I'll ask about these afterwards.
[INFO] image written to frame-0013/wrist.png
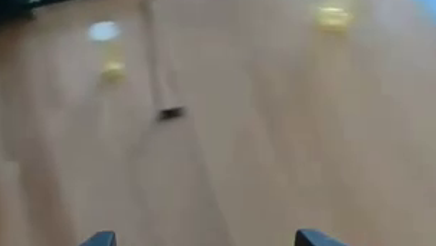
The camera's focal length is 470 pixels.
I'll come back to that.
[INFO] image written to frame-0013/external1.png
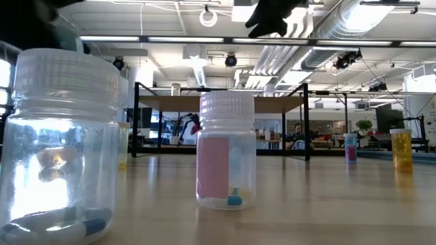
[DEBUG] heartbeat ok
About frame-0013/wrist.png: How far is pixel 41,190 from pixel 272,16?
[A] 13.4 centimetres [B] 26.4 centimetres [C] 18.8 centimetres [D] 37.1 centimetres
B
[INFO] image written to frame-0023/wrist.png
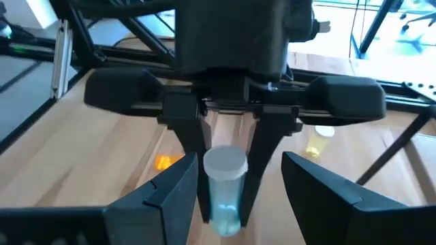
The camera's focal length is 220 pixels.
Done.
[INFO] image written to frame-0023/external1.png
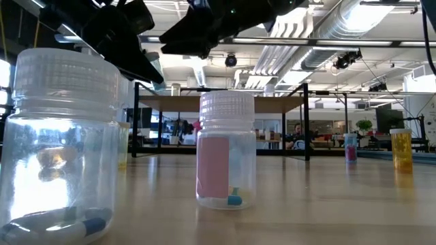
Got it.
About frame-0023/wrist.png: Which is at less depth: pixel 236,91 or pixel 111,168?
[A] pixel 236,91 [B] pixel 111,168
A
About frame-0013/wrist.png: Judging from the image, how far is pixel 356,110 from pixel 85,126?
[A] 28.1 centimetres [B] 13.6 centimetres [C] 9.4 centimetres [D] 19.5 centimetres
A
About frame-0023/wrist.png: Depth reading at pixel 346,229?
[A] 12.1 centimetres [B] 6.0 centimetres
B
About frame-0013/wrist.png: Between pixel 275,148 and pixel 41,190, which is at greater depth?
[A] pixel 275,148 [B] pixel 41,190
B
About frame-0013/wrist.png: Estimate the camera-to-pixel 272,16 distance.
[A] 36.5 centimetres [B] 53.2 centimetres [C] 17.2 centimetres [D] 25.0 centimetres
A
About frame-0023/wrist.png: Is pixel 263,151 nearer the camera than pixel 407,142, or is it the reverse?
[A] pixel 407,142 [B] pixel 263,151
B
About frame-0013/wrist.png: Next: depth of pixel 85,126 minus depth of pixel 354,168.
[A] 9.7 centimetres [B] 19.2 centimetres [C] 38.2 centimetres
B
